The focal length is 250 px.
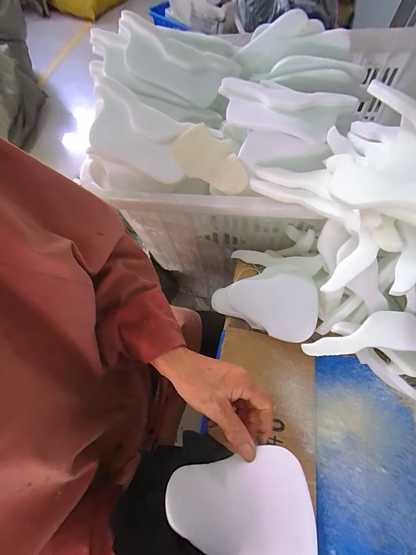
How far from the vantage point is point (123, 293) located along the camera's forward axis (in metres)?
0.330

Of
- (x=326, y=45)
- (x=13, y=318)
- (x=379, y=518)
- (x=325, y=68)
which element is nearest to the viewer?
(x=13, y=318)

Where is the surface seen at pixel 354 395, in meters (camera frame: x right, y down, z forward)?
(0.240, 0.194, 0.412)

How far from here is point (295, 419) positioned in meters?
0.390

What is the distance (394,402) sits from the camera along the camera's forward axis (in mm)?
410

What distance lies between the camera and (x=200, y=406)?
10.96 inches

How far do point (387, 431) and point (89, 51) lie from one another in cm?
286.4

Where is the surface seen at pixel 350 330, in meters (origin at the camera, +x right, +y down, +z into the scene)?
(0.217, 0.081, 0.381)

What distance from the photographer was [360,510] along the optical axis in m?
0.346

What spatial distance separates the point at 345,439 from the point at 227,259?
45.3cm

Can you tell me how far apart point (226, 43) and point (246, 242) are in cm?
46.3

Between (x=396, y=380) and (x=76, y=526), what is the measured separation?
0.448m

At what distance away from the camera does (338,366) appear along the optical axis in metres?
0.433

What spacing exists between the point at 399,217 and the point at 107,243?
1.149 feet

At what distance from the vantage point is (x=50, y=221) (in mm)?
249

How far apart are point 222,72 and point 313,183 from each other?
357mm

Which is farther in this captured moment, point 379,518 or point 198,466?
point 379,518

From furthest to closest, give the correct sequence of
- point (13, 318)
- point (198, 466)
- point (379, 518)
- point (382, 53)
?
point (382, 53), point (379, 518), point (198, 466), point (13, 318)

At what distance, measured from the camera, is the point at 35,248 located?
0.193 m

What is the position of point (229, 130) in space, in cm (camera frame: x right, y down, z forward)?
(3.9, -27.0, 46.0)

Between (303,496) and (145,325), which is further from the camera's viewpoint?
(145,325)

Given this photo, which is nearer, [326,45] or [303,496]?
[303,496]

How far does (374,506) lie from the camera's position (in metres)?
0.348
